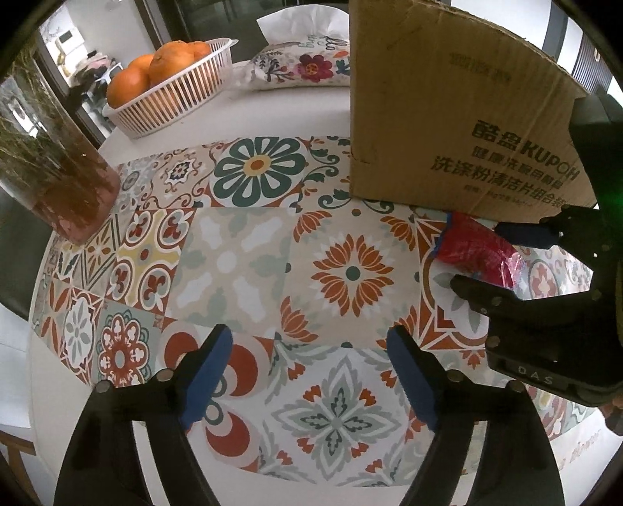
Q: For the box seen at (460, 117) and pixel (228, 369), which is farther from the camera?
A: pixel (228, 369)
Q: is the floral tissue pouch seen at (308, 66) behind the packet seen at (475, 249) depth-wise
True or false?
A: true
Q: For this image, determine the depth of pixel (314, 188).
A: around 19.2 cm
Q: Find the depth of pixel (255, 405).
A: around 13.3 cm
